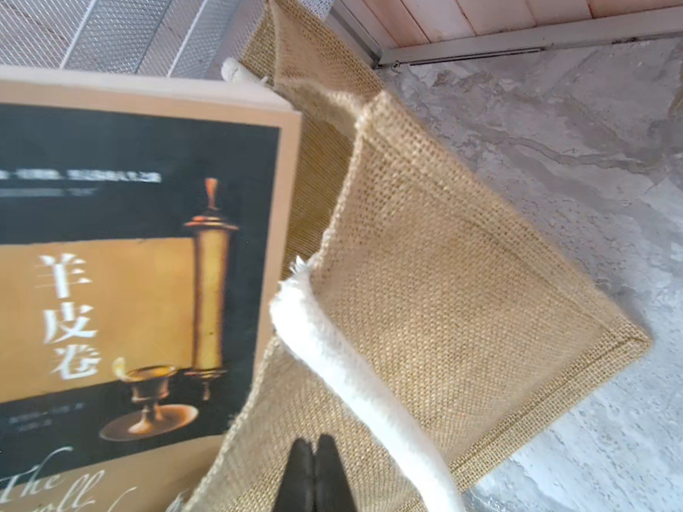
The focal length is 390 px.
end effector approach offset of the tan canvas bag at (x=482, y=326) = 72 millimetres.
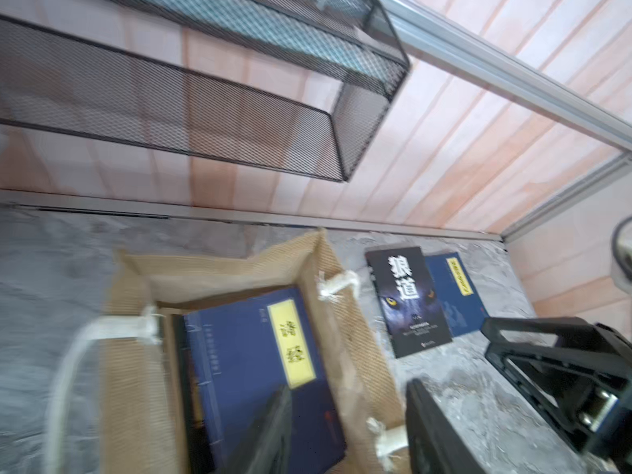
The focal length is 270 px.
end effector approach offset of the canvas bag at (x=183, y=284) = 145 millimetres.
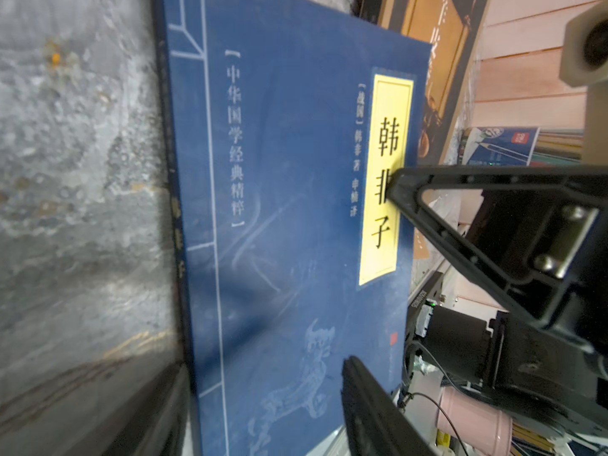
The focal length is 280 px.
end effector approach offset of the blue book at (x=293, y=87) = 40 millimetres.
